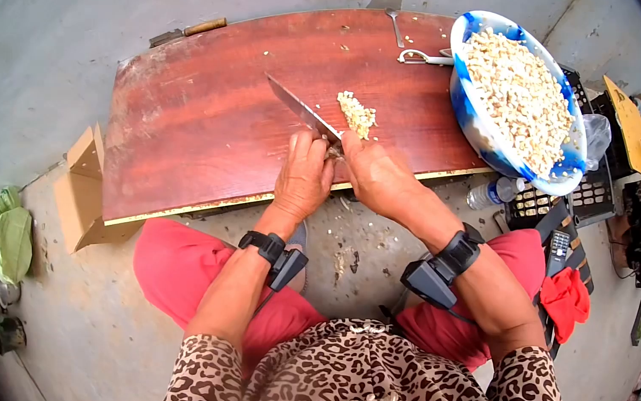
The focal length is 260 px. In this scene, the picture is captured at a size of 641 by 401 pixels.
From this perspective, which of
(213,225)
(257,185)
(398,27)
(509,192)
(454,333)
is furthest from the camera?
(213,225)

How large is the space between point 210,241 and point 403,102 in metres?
0.403

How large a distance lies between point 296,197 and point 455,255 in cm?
22.3

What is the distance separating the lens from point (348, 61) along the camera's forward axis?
45.1 centimetres

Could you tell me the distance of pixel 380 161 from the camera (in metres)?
0.287

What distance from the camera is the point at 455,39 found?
32.6 centimetres

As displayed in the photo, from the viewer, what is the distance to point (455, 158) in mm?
435

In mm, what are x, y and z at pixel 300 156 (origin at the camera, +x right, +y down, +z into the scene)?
(-27, -62, 362)

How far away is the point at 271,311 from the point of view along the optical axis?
0.380m

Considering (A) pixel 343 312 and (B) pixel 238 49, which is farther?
(A) pixel 343 312

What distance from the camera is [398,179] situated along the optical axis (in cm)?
28.1

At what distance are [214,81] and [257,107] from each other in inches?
4.47

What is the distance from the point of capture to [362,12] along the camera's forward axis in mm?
471

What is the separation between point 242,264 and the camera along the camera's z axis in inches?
12.44

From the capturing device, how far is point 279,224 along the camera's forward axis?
355mm

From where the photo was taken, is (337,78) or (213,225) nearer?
(337,78)

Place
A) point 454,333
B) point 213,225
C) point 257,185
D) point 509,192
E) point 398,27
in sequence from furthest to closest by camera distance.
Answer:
point 213,225, point 509,192, point 398,27, point 257,185, point 454,333

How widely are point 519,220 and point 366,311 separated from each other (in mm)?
574

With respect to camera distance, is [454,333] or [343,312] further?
[343,312]

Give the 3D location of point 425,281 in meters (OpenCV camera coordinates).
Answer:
(0.115, 0.085, 0.258)

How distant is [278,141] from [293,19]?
293 millimetres

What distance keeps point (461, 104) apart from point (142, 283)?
0.566m

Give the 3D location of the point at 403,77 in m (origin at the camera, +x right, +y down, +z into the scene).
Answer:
(0.164, -0.240, 0.452)
